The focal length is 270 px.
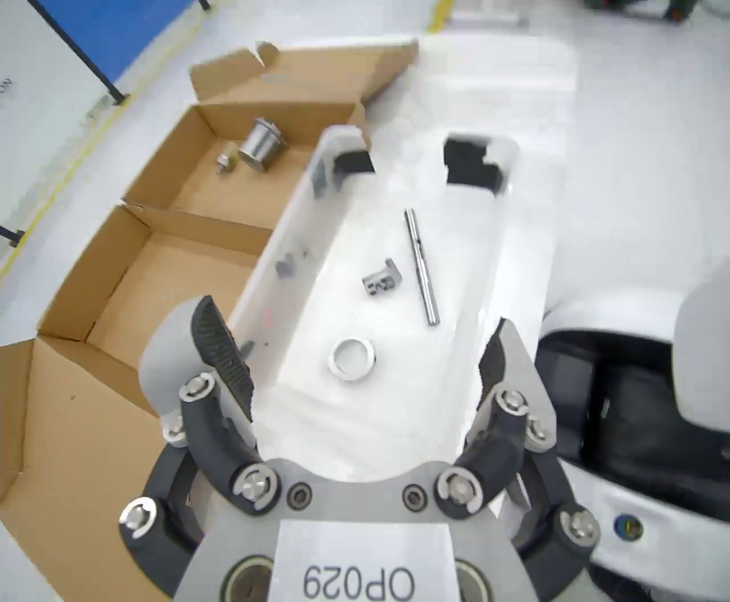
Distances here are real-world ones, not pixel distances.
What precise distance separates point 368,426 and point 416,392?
0.187 feet

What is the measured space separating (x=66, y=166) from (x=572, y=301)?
10.966ft

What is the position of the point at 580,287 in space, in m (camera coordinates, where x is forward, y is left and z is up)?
(0.938, -0.799, 0.074)

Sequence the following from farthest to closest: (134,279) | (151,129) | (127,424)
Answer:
(151,129) → (134,279) → (127,424)

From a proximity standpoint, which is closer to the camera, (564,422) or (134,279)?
(134,279)

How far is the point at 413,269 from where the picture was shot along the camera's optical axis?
12.43 inches

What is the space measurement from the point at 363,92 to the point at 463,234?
0.239m

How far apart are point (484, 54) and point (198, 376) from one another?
627 mm

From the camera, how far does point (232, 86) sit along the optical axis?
0.490 meters

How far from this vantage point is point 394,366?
281 millimetres

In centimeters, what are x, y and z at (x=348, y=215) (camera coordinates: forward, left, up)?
(36.2, 0.8, 12.3)

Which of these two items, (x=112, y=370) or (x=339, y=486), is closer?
(x=339, y=486)

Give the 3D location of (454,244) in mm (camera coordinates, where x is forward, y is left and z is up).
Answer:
(317, -116, 74)

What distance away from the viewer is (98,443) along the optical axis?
0.269 meters

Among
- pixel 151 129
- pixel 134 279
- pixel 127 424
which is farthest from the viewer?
pixel 151 129

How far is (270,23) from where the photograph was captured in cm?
209.0

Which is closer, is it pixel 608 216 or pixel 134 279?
pixel 134 279

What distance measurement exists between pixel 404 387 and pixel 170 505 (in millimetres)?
230

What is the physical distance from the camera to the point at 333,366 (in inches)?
11.19

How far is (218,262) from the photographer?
386 millimetres

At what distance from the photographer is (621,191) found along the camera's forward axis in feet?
3.383

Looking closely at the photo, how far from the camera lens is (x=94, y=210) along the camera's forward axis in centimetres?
168.2

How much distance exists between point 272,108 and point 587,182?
4.243 ft
